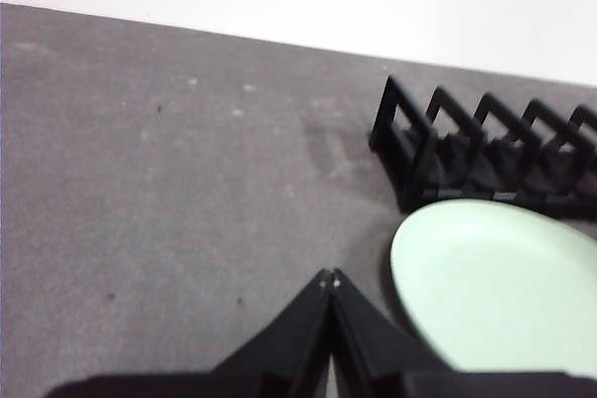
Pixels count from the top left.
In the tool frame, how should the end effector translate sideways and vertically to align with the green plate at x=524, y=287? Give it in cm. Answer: right 14.5 cm, then down 11.5 cm
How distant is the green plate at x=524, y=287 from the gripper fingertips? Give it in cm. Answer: 25.9 cm
